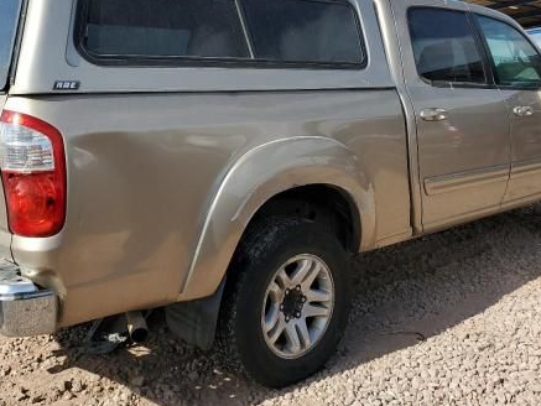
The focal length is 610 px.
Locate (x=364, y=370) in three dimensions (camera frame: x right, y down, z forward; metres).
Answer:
(0.48, 0.85, 3.16)

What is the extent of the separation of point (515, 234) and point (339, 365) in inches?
115

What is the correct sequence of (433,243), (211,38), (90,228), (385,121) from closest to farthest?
(90,228), (211,38), (385,121), (433,243)

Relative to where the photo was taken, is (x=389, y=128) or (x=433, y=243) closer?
(x=389, y=128)

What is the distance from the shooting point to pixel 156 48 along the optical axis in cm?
248

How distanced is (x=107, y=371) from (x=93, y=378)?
3.0 inches

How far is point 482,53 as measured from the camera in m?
4.15

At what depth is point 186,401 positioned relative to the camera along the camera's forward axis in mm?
2927

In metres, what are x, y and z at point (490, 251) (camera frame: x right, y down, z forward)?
(1.79, 0.39, 4.99)

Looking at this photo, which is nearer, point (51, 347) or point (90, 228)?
point (90, 228)

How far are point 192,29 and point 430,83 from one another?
64.6 inches

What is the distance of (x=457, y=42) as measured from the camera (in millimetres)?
3993

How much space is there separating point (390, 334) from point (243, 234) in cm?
128

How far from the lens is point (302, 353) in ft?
9.89

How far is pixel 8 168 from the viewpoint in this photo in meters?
2.17

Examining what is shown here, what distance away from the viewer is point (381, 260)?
484 cm

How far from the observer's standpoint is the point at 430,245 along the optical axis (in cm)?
519

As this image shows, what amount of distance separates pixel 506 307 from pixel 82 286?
274 cm

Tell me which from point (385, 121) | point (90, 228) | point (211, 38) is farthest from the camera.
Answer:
point (385, 121)

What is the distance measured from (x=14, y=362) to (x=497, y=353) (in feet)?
8.40

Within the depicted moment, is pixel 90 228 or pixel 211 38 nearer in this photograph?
pixel 90 228

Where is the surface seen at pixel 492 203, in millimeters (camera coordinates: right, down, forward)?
(1502, 2, 4157)

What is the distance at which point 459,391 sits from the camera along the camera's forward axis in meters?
2.95
